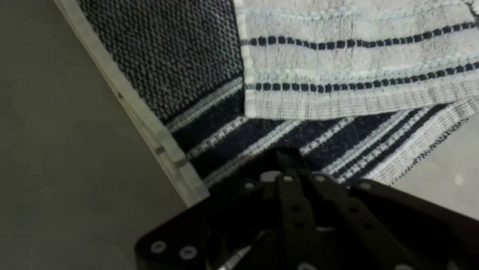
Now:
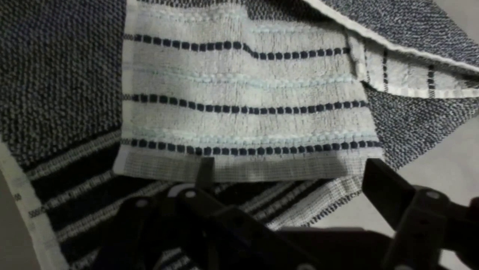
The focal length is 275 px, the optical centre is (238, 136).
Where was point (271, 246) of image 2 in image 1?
on the gripper
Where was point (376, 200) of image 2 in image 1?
on the gripper
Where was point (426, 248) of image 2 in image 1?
on the gripper
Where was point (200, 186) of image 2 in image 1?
on the gripper
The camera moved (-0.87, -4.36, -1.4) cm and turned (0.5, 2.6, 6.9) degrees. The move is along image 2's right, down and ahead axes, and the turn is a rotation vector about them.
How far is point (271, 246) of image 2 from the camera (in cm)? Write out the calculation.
Match in image 1: it moves with the camera, so can't triangulate
Depth ≈ 7.8 cm
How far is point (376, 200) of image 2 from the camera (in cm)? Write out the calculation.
Match in image 1: it moves with the camera, so can't triangulate
Depth ≈ 14.7 cm
